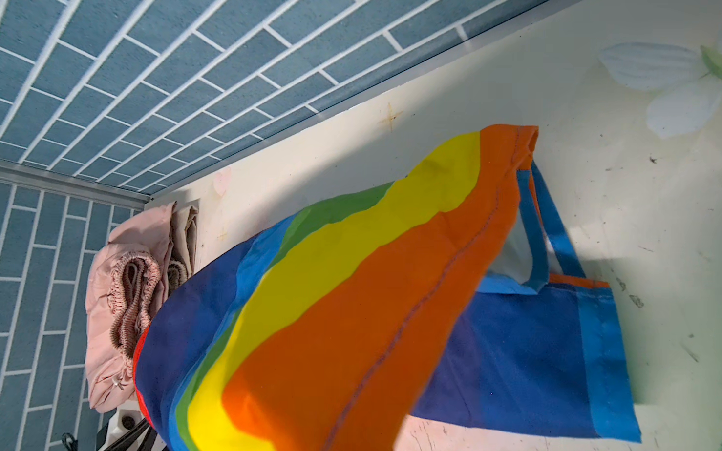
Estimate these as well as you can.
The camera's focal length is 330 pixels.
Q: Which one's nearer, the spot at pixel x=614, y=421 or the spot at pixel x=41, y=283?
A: the spot at pixel x=614, y=421
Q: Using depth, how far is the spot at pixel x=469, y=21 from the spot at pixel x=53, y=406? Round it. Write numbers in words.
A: ninety centimetres
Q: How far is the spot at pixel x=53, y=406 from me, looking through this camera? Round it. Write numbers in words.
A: sixty-one centimetres
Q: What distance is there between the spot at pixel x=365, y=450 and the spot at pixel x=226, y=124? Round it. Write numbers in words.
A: fifty-one centimetres
